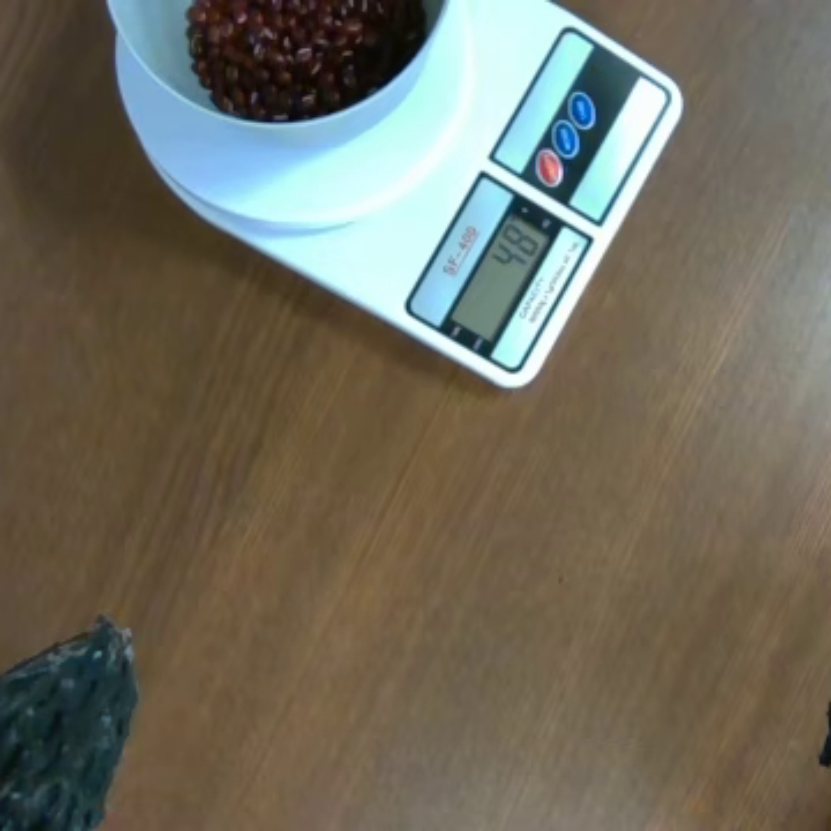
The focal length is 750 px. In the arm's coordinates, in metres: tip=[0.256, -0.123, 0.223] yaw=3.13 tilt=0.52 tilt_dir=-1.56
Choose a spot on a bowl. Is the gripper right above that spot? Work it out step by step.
Bowl: at (162, 33)
Spot straight below the gripper: (498, 528)
Offset right in the picture ~ -0.127 m
Offset up in the picture ~ 0.186 m
Picture right, in the arm's axes = (cos(yaw), sin(yaw)) = (cos(3.13), sin(3.13)) = (-1.000, 0.012)
Picture up, in the arm's axes = (-sin(yaw), cos(yaw)) = (-0.012, -1.000)
Move = offset right * picture right + offset up * picture up = -0.127 * (-1.000, 0.012) + 0.186 * (-0.012, -1.000) = (0.125, -0.188) m
New position = tip + move = (0.256, -0.123) + (0.125, -0.188) = (0.381, -0.311) m
Distance to move = sqrt(0.125**2 + (-0.188)**2) = 0.226 m
Lined up (within 0.02 m)? 0.226 >= 0.02, so no
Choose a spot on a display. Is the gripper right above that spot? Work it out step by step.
Display: at (518, 250)
Spot straight below the gripper: (498, 528)
Offset right in the picture ~ 0.007 m
Offset up in the picture ~ 0.119 m
Picture right, in the arm's axes = (cos(yaw), sin(yaw)) = (cos(3.13), sin(3.13)) = (-1.000, 0.012)
Picture up, in the arm's axes = (-sin(yaw), cos(yaw)) = (-0.012, -1.000)
Move = offset right * picture right + offset up * picture up = 0.007 * (-1.000, 0.012) + 0.119 * (-0.012, -1.000) = (-0.008, -0.119) m
New position = tip + move = (0.256, -0.123) + (-0.008, -0.119) = (0.248, -0.242) m
Distance to move = sqrt((-0.008)**2 + (-0.119)**2) = 0.119 m
Lined up (within 0.02 m)? 0.119 >= 0.02, so no
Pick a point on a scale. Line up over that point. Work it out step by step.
Scale: at (451, 218)
Spot straight below the gripper: (498, 528)
Offset right in the picture ~ -0.022 m
Offset up in the picture ~ 0.131 m
Picture right, in the arm's axes = (cos(yaw), sin(yaw)) = (cos(3.13), sin(3.13)) = (-1.000, 0.012)
Picture up, in the arm's axes = (-sin(yaw), cos(yaw)) = (-0.012, -1.000)
Move = offset right * picture right + offset up * picture up = -0.022 * (-1.000, 0.012) + 0.131 * (-0.012, -1.000) = (0.020, -0.131) m
New position = tip + move = (0.256, -0.123) + (0.020, -0.131) = (0.276, -0.254) m
Distance to move = sqrt(0.020**2 + (-0.131)**2) = 0.133 m
Lined up to begin with (within 0.02 m)? 0.133 >= 0.02, so no
